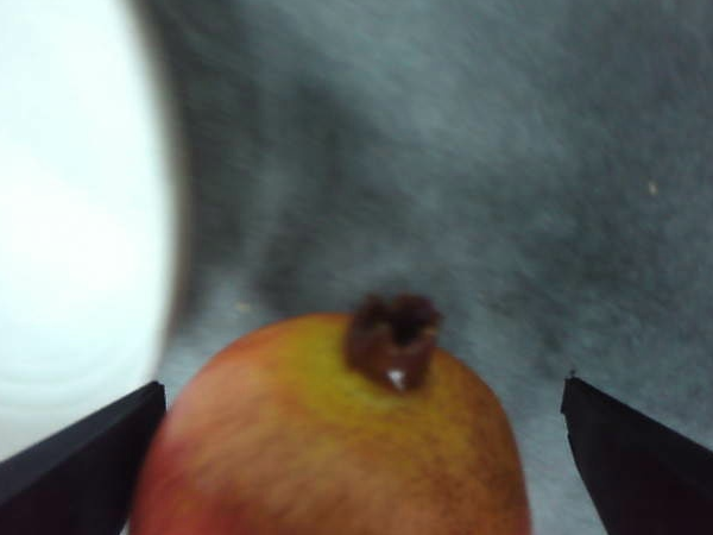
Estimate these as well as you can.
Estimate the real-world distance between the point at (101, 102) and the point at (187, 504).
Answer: 10.9 centimetres
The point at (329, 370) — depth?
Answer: 9.0 centimetres
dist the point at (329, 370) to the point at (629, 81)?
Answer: 7.8 centimetres
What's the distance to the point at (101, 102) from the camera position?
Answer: 14.2 centimetres
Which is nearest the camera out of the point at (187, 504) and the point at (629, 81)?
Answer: the point at (187, 504)
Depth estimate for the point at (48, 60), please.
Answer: 14.2 centimetres
